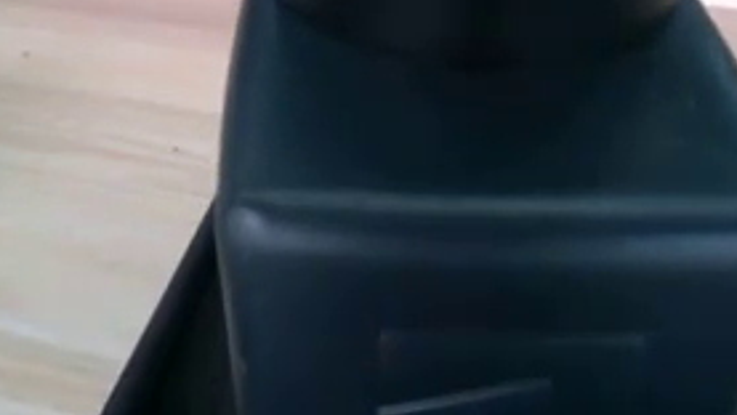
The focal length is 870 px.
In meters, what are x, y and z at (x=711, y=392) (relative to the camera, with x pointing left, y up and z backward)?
(-0.024, -0.013, -0.063)

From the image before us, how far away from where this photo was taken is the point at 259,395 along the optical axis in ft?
0.206

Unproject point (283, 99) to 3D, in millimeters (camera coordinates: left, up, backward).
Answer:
(6, 7, -62)

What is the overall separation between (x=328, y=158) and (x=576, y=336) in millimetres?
20

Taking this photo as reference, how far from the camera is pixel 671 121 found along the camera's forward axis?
0.062m

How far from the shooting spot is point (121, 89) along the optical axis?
0.416 meters

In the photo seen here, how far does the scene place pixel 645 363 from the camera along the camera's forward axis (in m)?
0.060

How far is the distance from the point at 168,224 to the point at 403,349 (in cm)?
26.8

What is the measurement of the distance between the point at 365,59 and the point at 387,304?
1.9cm

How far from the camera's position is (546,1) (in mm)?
62

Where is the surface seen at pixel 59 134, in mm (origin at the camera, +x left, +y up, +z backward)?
(133, 31, -376)

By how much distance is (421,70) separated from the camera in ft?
0.212

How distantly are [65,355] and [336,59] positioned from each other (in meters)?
0.220

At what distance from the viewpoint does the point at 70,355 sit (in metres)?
0.259

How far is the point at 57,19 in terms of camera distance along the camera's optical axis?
491 mm

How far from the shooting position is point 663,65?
66 mm

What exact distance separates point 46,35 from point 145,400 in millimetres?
431
